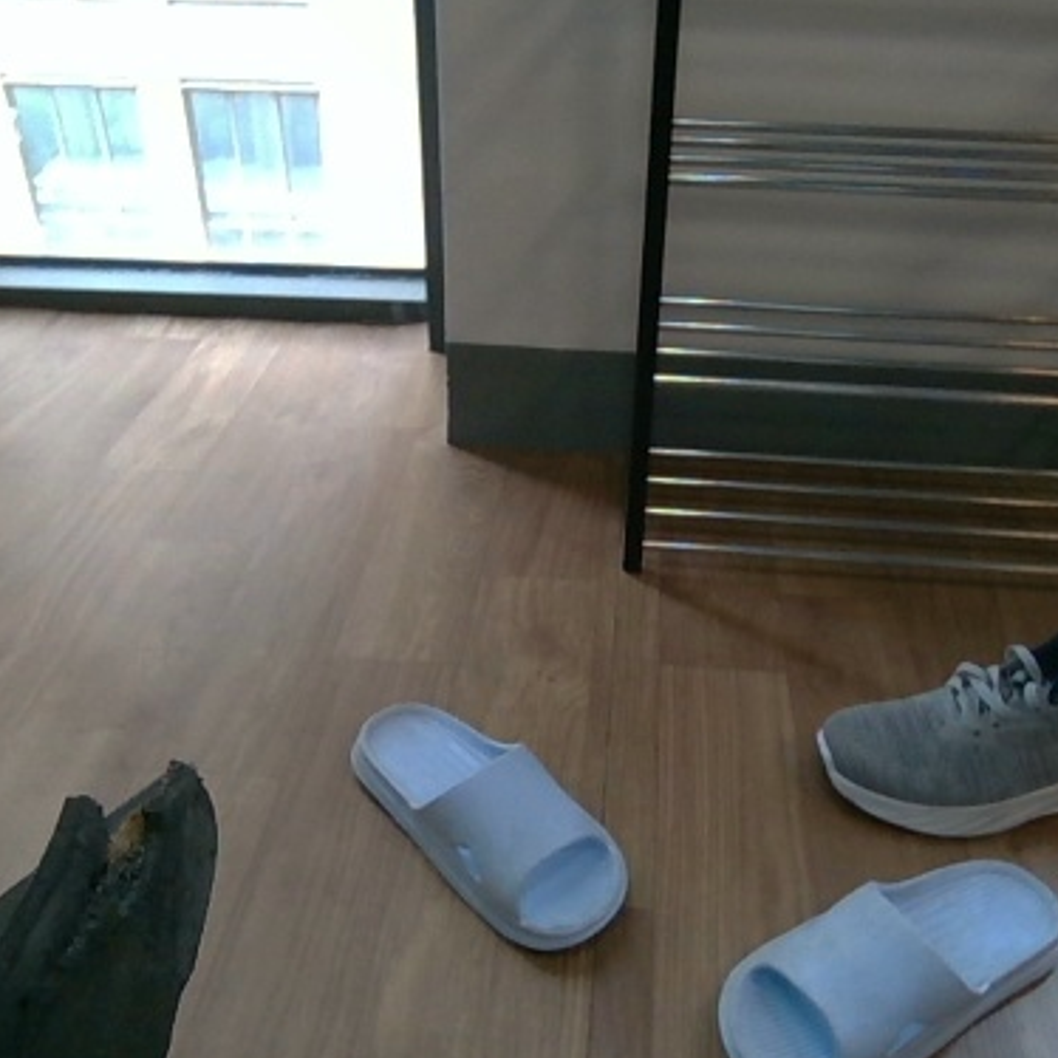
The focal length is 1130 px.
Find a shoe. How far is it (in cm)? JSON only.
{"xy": [1048, 734], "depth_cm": 74.1}
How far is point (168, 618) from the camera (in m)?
0.976
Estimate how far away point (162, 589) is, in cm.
101.5
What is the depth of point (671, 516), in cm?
109.5
